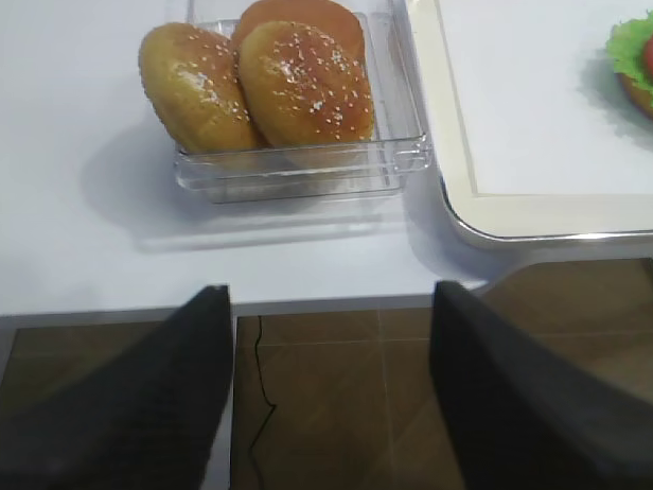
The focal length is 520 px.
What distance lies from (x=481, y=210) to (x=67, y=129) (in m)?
0.275

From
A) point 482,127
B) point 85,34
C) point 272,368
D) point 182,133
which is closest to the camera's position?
point 182,133

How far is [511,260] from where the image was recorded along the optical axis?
0.287m

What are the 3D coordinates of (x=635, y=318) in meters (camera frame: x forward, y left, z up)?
(1.123, -0.657, -0.156)

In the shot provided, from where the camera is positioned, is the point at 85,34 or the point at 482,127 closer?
the point at 482,127

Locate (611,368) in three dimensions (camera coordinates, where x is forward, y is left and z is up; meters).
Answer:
(1.064, -0.571, -0.247)

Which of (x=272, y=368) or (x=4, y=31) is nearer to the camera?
(x=4, y=31)

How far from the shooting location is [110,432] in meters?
0.061

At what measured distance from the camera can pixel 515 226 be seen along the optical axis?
0.292 metres

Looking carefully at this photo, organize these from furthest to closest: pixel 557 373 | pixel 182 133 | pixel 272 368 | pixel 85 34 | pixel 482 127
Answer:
pixel 272 368 → pixel 85 34 → pixel 482 127 → pixel 182 133 → pixel 557 373

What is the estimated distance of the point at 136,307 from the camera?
282mm

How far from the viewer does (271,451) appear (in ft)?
3.236

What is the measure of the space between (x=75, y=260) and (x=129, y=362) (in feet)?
0.791

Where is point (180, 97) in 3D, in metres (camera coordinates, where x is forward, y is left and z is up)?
(0.256, 0.073, 0.074)

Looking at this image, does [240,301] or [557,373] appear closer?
[557,373]

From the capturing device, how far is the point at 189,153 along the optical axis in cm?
27.2

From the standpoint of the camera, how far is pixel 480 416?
92mm

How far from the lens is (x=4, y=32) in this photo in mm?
399

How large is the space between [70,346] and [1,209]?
0.892m

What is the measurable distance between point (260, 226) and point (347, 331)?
828mm

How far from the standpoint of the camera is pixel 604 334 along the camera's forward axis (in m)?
1.102

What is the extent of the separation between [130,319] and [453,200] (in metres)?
0.192

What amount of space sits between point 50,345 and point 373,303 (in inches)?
40.74
